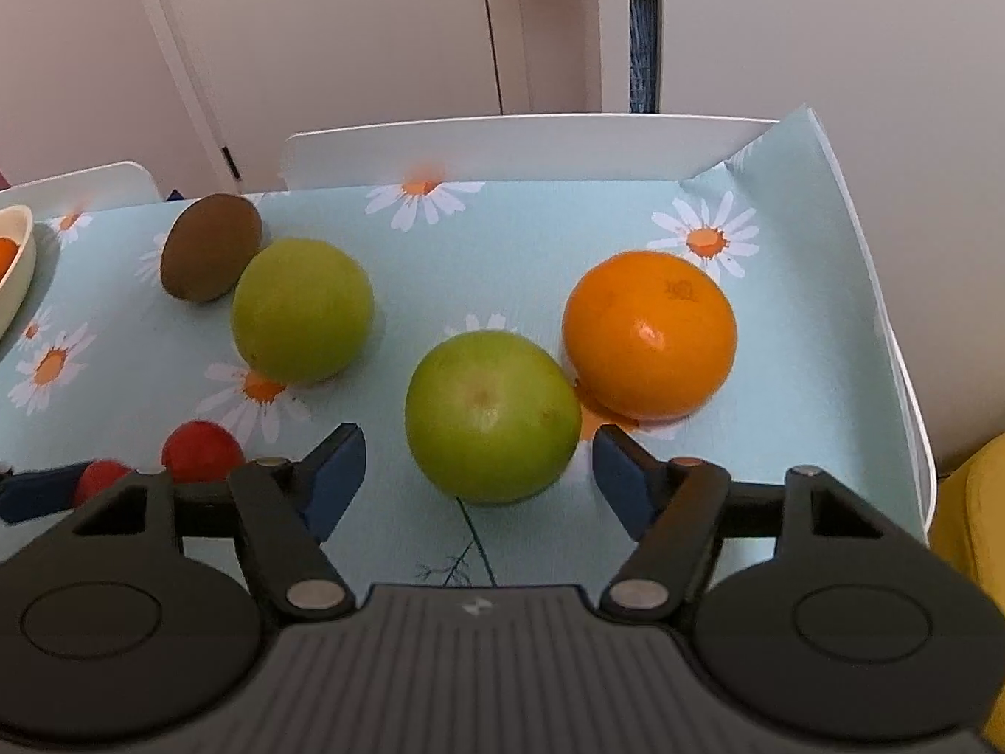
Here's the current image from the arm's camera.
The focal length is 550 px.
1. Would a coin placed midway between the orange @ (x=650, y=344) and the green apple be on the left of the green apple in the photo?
No.
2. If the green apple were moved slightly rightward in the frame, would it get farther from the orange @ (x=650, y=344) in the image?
No.
